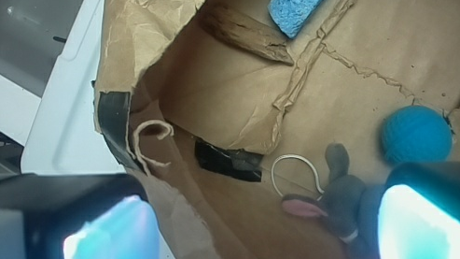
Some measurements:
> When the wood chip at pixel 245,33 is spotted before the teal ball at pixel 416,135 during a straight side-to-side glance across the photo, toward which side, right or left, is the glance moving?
right
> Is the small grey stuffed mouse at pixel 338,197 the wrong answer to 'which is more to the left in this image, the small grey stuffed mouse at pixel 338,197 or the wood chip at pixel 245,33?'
yes
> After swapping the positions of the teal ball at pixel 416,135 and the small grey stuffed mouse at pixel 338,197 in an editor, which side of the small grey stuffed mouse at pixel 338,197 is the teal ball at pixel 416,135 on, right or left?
left
